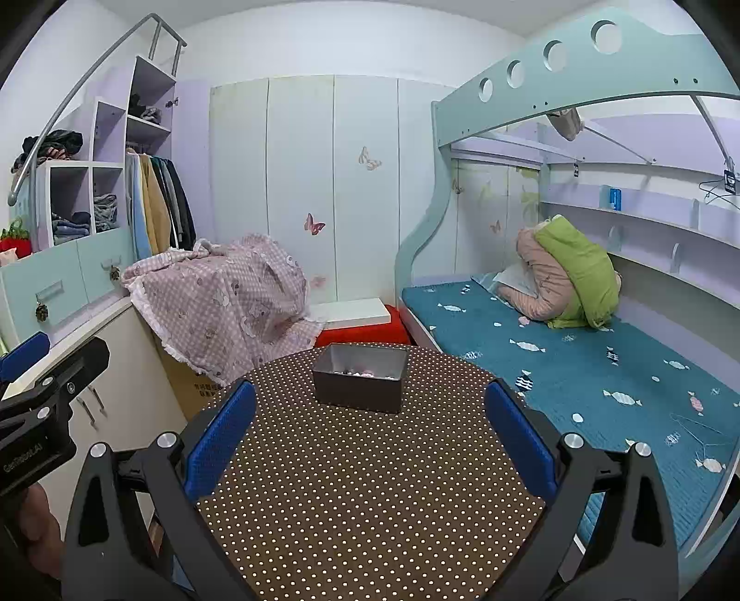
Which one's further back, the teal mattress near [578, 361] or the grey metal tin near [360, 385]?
the teal mattress
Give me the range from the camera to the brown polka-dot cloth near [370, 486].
~29.8 cm
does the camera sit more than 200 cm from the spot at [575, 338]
no
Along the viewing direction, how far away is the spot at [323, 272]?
~173.8 cm
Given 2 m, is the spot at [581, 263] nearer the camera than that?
yes
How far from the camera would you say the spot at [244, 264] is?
~108.0 cm
